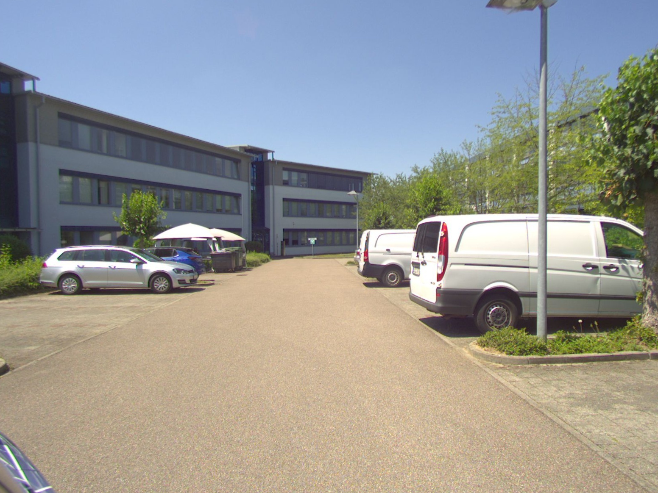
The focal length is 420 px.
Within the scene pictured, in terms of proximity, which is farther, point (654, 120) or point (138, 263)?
point (138, 263)

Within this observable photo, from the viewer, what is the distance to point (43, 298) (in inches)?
500

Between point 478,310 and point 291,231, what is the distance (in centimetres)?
4042

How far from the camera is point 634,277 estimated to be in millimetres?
6506

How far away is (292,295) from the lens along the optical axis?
12.4m

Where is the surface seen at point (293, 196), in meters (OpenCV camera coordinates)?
(-3.79, -5.34, 46.27)

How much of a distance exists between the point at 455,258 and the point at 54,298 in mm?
12023

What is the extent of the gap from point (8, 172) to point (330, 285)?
20.1 m

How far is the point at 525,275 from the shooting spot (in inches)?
249

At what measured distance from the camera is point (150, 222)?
15.5 metres

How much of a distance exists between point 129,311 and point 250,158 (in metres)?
32.4

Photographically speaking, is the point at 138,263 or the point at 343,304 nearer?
the point at 343,304

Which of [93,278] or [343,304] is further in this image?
[93,278]

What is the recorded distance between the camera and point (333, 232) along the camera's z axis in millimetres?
50184

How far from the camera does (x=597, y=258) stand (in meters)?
6.42

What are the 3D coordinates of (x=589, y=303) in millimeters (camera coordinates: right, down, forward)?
(4042, 857, 6407)

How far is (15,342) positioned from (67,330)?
101cm

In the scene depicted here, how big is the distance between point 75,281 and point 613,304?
1375 cm

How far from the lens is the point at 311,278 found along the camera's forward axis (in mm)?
19186

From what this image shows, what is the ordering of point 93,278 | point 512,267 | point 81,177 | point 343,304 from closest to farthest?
1. point 512,267
2. point 343,304
3. point 93,278
4. point 81,177

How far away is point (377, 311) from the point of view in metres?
9.15

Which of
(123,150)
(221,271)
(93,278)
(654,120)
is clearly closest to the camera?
(654,120)

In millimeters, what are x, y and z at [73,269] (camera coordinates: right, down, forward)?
(-7691, 678, 13091)
